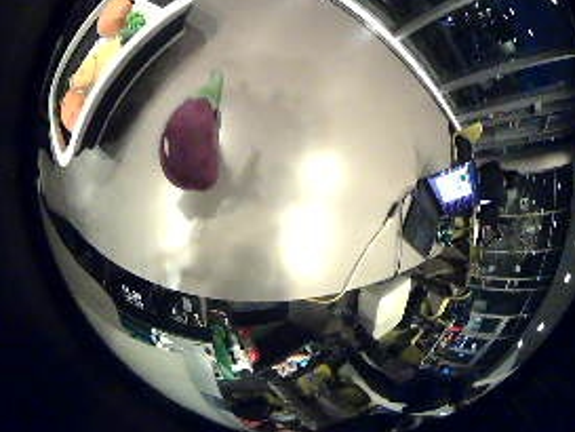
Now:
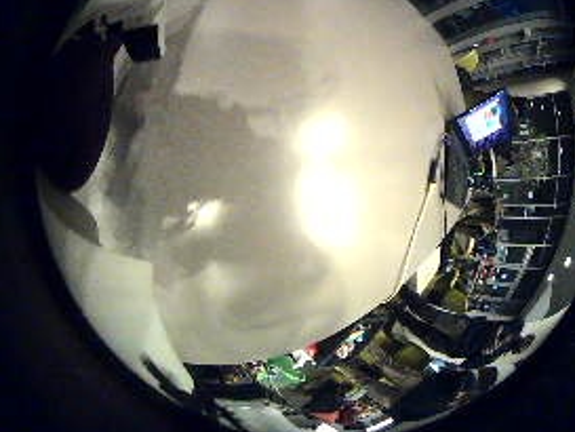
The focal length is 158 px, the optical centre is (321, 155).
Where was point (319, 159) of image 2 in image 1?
[312, 173]
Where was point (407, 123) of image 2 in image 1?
[376, 171]
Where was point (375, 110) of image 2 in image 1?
[354, 157]
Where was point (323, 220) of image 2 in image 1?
[305, 206]
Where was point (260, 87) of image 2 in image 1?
[294, 129]
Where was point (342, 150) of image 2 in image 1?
[326, 173]
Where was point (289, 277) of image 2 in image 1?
[276, 231]
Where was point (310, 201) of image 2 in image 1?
[301, 192]
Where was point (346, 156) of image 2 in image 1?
[327, 177]
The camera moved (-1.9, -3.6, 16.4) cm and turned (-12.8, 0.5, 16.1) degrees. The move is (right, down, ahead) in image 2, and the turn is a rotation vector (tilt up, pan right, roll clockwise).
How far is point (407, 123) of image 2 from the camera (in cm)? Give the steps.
Match in image 1: (376, 171)
Lens distortion: too large to triangulate
Depth by eye ~ 29.3 cm
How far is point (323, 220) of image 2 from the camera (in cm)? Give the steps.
Match in image 1: (305, 206)
Lens distortion: small
Without the rotation = (305, 206) rotated by (12.8, -0.5, -16.1) degrees = (314, 172)
Shift in y = 172 - 220 = -48 px
Pixels from centre = 172 - 155 = 17 px
Depth = (focal length * move down - pixels from centre * move ahead) / shift = (158 * (-3.6) - 17 * 16.4) / (-48) = (-568.8 - 278.8) / (-48) = -847.6 / (-48) = 17.7 cm
